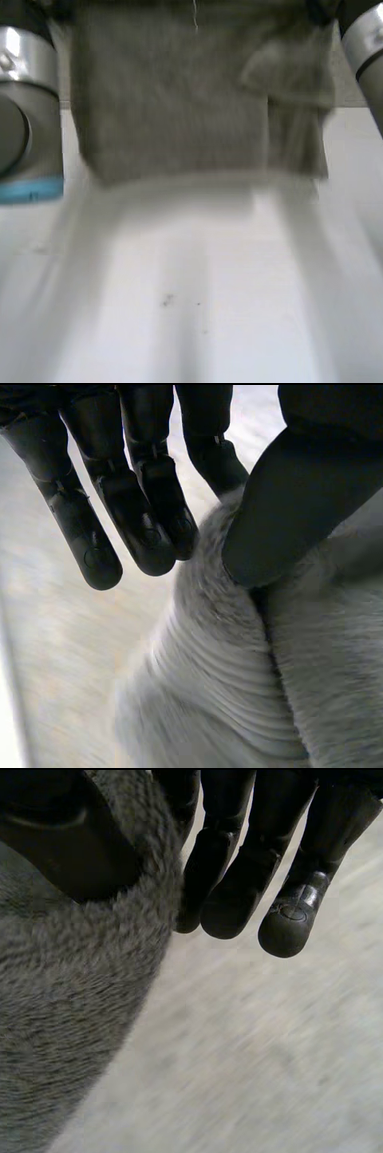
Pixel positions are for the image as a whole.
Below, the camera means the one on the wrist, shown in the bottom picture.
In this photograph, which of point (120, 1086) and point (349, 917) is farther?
point (349, 917)

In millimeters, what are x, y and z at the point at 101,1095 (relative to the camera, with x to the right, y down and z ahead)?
(-143, 213, 498)

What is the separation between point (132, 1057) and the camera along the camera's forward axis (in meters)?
0.519

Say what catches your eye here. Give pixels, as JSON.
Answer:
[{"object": "towel", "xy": [26, 1009]}]

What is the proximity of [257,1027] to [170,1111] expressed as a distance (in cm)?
19.7

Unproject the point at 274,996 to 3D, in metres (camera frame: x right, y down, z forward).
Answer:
(0.149, 0.062, 0.568)

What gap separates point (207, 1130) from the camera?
0.487 m

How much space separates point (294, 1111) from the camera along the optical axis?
50.3 cm

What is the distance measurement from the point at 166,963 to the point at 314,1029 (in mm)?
286

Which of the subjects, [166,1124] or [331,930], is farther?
[331,930]

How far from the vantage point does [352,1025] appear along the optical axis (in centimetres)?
55.8

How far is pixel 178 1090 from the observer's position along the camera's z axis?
505mm

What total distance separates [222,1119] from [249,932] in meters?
0.332

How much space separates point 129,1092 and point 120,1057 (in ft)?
0.185

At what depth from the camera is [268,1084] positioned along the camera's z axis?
51.5cm

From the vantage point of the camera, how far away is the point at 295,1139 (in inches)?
19.22

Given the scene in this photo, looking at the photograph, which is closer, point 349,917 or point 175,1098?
point 175,1098

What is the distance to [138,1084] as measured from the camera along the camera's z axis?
0.506m
